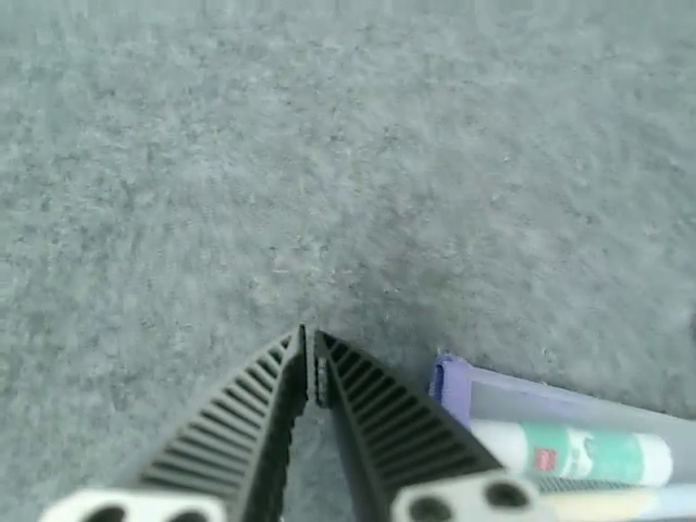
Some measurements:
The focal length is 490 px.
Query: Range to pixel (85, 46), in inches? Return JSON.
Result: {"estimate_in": 9.9}
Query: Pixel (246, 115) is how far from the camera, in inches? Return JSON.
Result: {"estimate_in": 9.9}
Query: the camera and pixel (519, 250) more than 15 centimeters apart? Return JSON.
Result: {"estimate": true}
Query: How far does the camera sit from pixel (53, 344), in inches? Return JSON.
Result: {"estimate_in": 7.6}
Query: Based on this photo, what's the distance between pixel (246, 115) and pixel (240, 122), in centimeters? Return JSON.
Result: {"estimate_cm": 0.5}
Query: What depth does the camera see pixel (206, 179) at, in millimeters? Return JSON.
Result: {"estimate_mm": 233}
